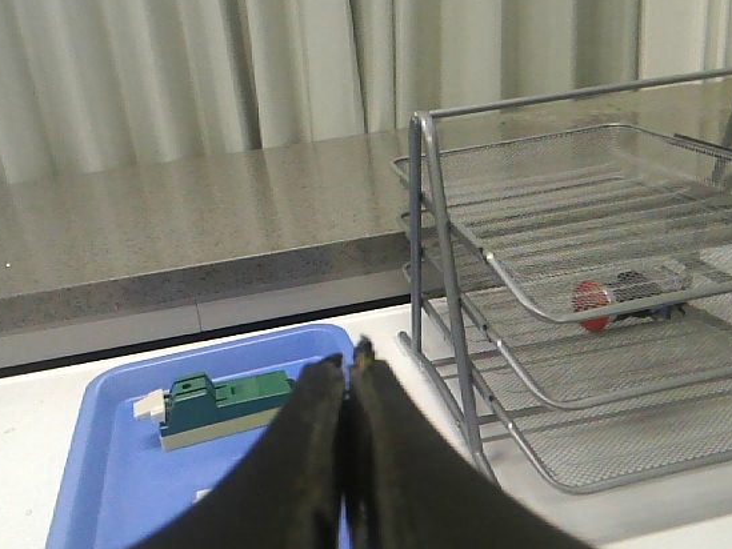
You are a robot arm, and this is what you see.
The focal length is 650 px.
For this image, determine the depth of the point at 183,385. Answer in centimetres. 56.9 centimetres
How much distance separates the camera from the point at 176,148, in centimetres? 119.4 centimetres
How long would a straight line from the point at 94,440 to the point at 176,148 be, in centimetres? 75.2 centimetres
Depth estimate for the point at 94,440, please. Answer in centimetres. 55.3 centimetres
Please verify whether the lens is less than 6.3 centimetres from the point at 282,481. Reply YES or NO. NO
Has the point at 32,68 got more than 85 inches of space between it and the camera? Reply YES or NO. NO
